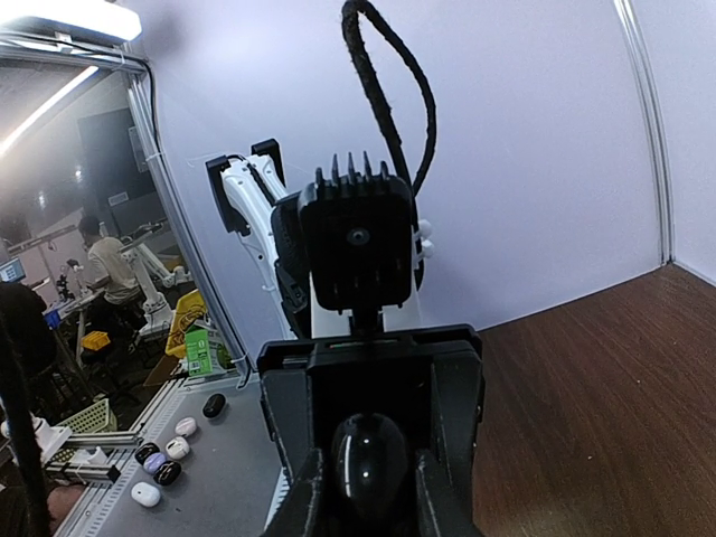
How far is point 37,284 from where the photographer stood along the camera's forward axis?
8.822ft

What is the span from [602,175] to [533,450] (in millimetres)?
559

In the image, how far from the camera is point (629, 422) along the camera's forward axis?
37.1cm

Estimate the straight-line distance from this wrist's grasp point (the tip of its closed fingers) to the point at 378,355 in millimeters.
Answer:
63

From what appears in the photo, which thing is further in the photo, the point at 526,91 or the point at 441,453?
the point at 526,91

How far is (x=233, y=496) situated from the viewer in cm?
47.3

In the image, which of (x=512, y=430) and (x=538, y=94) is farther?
(x=538, y=94)

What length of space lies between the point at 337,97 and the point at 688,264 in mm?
807

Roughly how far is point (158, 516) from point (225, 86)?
0.761 metres

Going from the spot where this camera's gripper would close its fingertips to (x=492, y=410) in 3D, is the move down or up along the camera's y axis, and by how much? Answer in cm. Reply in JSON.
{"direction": "down", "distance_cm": 15.3}

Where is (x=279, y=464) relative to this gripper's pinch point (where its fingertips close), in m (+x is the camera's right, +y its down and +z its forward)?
(-0.132, 0.251, 0.430)

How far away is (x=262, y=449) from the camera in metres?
0.567

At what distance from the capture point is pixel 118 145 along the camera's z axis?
72.2 cm

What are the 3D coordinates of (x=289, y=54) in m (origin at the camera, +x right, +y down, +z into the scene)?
(-0.136, -0.388, 0.612)

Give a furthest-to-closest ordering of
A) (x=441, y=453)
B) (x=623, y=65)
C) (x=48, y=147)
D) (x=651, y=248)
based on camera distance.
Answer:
(x=48, y=147)
(x=651, y=248)
(x=623, y=65)
(x=441, y=453)

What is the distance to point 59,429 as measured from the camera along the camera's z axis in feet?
2.246

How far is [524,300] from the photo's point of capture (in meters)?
0.747

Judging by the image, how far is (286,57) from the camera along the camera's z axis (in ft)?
2.013

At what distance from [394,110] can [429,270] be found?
311mm

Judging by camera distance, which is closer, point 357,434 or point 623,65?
point 357,434

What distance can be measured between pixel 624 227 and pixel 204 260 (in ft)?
2.971

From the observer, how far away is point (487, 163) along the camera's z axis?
2.180ft

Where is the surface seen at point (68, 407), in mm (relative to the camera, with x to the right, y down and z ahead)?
(-2342, 1124, 2238)

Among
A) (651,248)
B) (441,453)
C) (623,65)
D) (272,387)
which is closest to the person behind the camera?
(441,453)

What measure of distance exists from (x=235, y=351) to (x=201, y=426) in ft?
0.633

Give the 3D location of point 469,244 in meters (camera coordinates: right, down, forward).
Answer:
(0.205, -0.042, 0.716)

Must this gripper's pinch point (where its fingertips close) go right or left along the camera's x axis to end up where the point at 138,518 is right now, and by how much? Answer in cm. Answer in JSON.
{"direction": "left", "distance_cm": 36.8}
